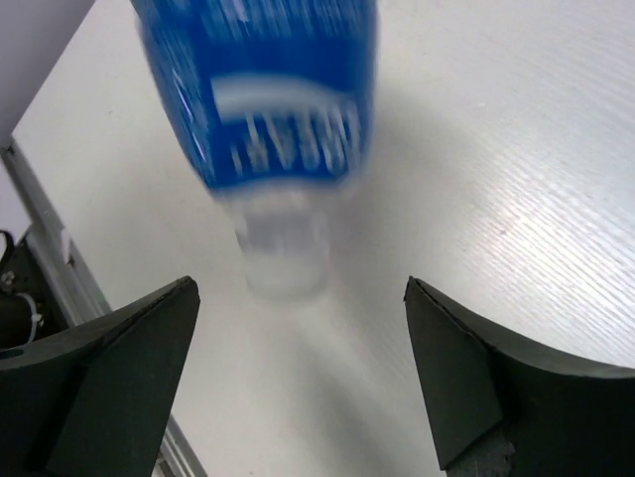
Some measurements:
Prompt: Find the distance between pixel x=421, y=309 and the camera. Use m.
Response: Approx. 0.129 m.

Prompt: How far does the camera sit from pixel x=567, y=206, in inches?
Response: Approx. 9.2 in.

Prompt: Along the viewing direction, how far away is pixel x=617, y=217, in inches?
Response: Approx. 8.8 in.

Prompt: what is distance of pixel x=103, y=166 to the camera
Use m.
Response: Approx. 0.433 m.

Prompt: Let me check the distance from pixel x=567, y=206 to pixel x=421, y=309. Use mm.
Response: Approx. 165 mm.

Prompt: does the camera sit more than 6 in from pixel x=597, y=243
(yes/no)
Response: Yes.

